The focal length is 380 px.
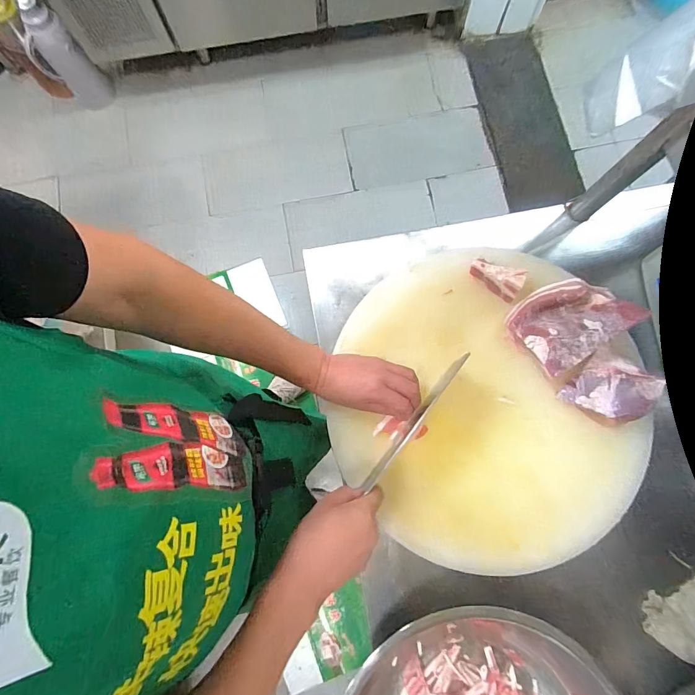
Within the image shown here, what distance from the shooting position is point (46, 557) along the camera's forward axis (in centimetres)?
18.6

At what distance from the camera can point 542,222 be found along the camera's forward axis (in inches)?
26.55

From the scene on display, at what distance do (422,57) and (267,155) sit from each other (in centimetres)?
85.5

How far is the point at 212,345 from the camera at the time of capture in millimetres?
422

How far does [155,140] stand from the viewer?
1.66 m

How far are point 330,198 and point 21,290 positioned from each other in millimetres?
1466

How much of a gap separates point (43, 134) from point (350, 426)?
2056mm

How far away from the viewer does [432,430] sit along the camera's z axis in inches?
21.32

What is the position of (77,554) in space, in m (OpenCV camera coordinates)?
(-0.141, 0.108, 0.200)

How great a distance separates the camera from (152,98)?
5.462 ft

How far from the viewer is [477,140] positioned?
1.55m

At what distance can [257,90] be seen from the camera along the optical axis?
1759mm

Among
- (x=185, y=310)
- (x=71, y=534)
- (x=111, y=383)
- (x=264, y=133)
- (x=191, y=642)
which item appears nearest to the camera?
(x=71, y=534)

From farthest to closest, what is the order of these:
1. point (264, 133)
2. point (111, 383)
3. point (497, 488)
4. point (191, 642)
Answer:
point (264, 133), point (497, 488), point (191, 642), point (111, 383)

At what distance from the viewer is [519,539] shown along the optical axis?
513 millimetres

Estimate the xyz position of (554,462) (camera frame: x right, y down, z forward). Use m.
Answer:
(0.285, 0.159, 0.528)

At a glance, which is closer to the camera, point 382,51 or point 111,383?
point 111,383

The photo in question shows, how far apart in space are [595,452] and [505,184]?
139.5 cm

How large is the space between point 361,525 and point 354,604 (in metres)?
1.12

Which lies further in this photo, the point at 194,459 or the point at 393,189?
the point at 393,189

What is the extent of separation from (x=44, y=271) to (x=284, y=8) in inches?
67.90

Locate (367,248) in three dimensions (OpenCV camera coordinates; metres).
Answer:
(0.034, -0.167, 0.643)

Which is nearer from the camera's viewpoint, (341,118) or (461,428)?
(461,428)
